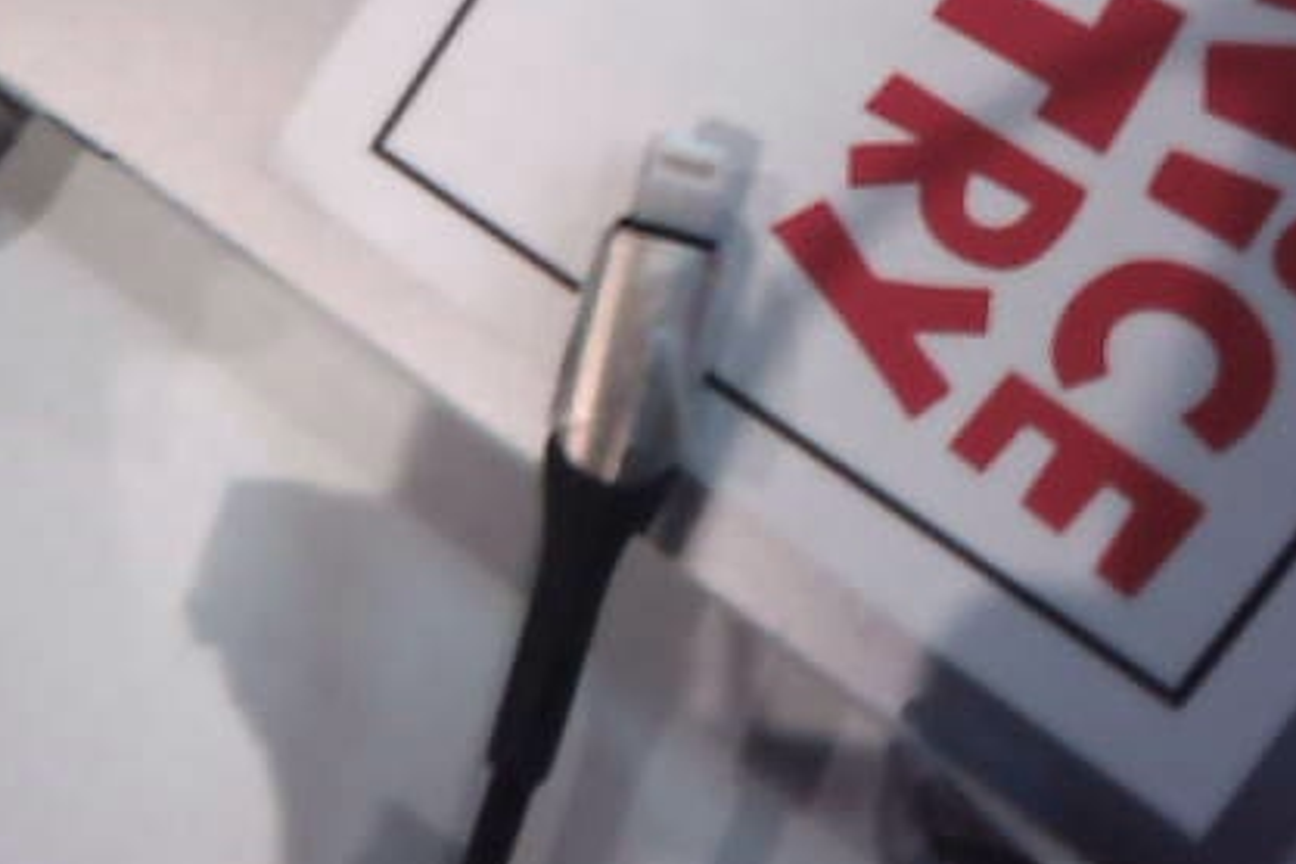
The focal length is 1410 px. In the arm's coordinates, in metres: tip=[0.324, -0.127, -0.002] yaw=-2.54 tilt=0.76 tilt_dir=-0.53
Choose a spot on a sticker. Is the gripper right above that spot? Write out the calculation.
Sticker: at (1036, 178)
Going straight down, the gripper lands at: (514, 714)
Offset right in the image ≈ 0.048 m
Offset up in the image ≈ 0.046 m
Image right, in the arm's axes = (cos(yaw), sin(yaw)) = (cos(-2.54), sin(-2.54)) = (-0.824, -0.566)
Image up, in the arm's axes = (-sin(yaw), cos(yaw)) = (0.566, -0.824)
Move = offset right × image right + offset up × image up = 0.048 × (-0.824, -0.566) + 0.046 × (0.566, -0.824) = (-0.014, -0.065) m
New position = tip + move = (0.324, -0.127) + (-0.014, -0.065) = (0.310, -0.192) m
Distance to move = √((-0.014)² + (-0.065)²) = 0.066 m
Lined up (within 0.02 m)? 0.066 ≥ 0.02, so no
